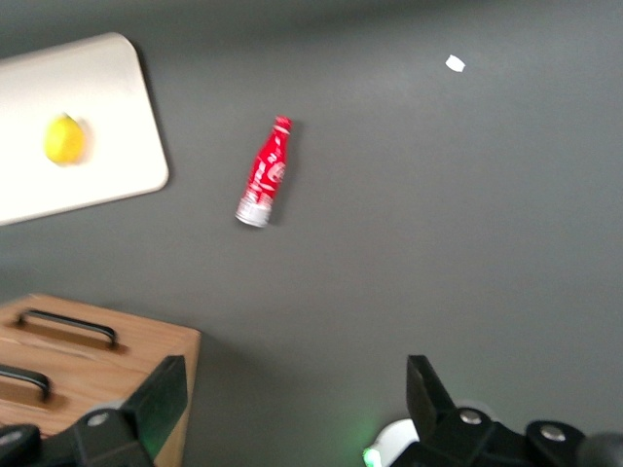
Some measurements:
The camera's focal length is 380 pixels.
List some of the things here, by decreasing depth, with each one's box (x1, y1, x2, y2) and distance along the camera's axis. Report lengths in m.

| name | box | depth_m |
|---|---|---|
| white tray | [0, 33, 168, 225] | 0.654 |
| yellow lemon | [44, 115, 86, 163] | 0.633 |
| white paper scrap | [446, 54, 465, 73] | 0.628 |
| red bottle | [236, 116, 292, 228] | 0.627 |
| wooden drawer box | [0, 295, 201, 467] | 0.520 |

